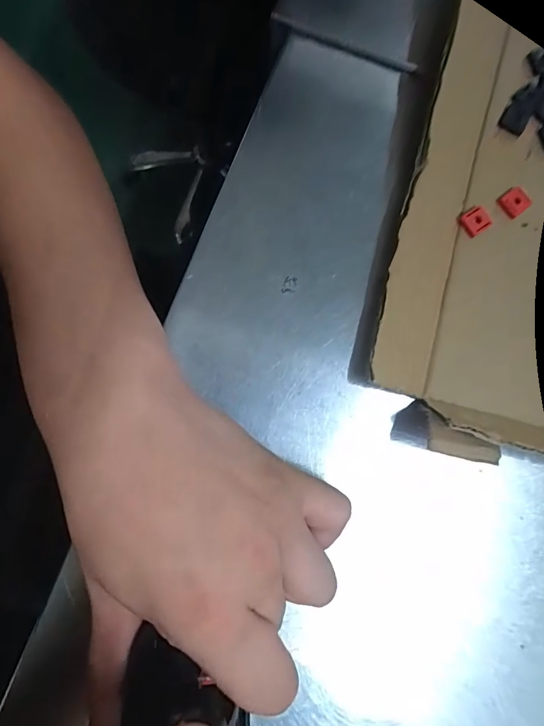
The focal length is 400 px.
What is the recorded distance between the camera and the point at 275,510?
15.6 centimetres

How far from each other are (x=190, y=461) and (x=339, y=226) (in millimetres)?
290

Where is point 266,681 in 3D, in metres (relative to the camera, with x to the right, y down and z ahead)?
(-0.002, 0.112, 0.139)

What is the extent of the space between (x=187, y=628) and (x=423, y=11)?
32.7cm

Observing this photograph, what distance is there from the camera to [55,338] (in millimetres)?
161

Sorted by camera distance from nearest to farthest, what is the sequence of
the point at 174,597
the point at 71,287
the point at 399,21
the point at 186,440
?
the point at 174,597 → the point at 186,440 → the point at 71,287 → the point at 399,21

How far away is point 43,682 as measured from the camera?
197 millimetres

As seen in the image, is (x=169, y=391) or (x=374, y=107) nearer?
(x=169, y=391)

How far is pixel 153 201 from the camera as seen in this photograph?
48.0 centimetres

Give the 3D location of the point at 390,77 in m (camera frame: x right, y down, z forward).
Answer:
(0.071, -0.170, 0.238)

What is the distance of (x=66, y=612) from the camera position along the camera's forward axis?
0.208m

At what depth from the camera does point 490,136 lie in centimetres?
22.4

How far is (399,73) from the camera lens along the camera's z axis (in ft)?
0.773

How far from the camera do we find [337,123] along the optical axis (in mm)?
283

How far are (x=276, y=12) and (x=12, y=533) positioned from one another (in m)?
0.473

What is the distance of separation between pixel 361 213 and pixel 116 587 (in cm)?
33.2

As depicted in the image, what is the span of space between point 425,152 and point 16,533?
46.7cm

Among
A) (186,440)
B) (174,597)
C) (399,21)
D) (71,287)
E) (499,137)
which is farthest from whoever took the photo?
(399,21)

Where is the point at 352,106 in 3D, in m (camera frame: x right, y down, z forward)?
(0.054, -0.172, 0.269)

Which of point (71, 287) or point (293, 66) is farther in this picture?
point (293, 66)

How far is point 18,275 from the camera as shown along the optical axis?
0.174 metres

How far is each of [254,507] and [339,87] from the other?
258mm

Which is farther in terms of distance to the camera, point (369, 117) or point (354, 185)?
point (354, 185)
